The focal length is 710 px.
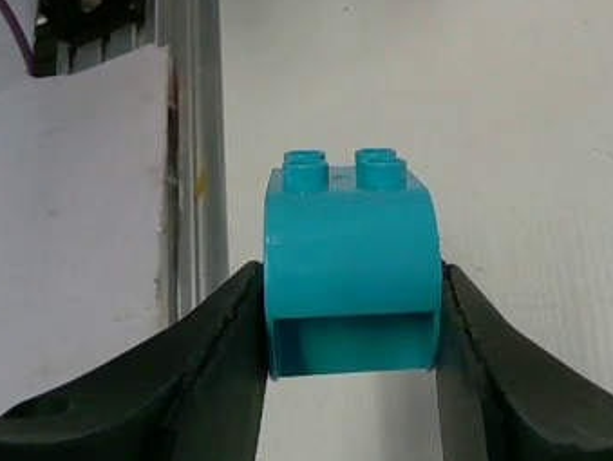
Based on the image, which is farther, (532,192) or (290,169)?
(532,192)

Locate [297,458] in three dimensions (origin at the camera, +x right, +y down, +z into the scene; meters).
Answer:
(-0.003, 0.105, 0.333)

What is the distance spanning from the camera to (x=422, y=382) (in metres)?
0.309

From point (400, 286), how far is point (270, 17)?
318mm

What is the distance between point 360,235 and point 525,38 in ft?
0.769

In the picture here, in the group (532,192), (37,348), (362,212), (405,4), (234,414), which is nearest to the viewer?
(234,414)

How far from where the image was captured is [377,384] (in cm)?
32.1

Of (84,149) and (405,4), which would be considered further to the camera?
(84,149)

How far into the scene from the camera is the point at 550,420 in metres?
0.070

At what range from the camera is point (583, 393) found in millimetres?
80

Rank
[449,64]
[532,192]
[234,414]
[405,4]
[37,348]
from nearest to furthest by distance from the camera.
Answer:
[234,414]
[532,192]
[449,64]
[405,4]
[37,348]

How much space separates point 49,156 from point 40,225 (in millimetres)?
47

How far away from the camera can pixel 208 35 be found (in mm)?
436

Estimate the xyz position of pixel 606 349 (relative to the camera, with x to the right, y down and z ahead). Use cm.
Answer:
(11.9, 4.7, 27.1)

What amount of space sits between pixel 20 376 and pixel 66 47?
0.220 meters

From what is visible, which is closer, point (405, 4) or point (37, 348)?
point (405, 4)

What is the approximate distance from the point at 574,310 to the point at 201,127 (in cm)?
24.0

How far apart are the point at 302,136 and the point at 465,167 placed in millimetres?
95

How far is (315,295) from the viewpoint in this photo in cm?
12.6

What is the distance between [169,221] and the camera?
412 millimetres

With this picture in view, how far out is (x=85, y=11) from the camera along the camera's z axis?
0.487 m

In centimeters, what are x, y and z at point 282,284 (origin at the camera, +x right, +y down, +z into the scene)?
(-0.4, 0.9, 12.6)

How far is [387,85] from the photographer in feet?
1.171
